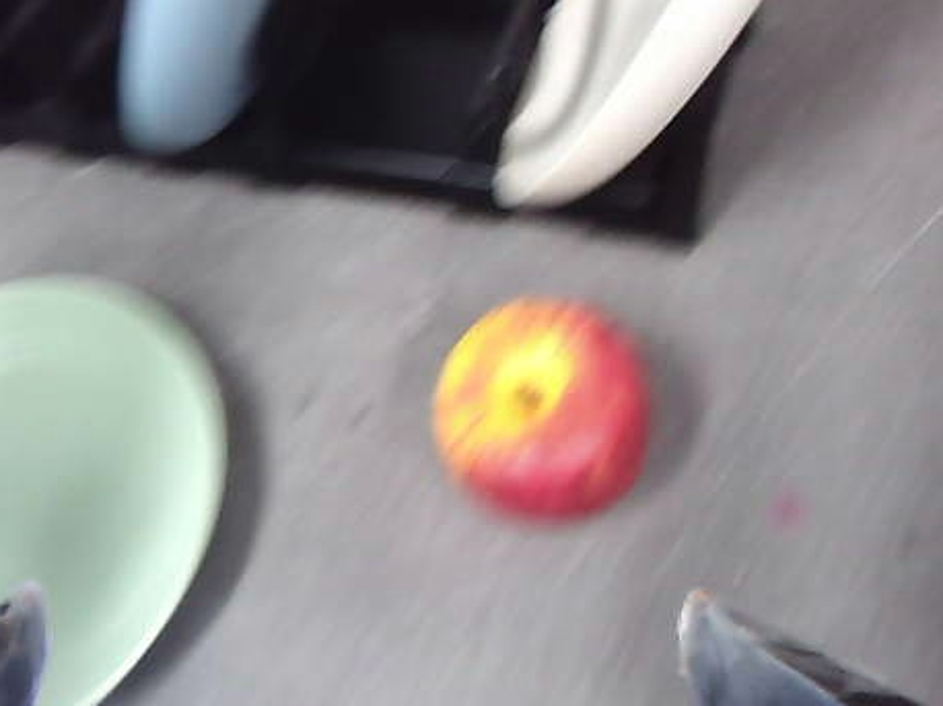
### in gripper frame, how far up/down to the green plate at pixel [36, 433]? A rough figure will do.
down: 7 centimeters

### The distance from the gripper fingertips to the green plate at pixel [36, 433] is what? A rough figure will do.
31 centimeters

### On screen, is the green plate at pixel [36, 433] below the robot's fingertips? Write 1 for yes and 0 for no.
0

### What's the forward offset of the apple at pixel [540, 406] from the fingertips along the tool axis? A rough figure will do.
16 centimeters

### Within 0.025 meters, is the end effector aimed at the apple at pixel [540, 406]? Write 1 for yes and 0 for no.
0

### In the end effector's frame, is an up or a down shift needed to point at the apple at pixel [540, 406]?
down

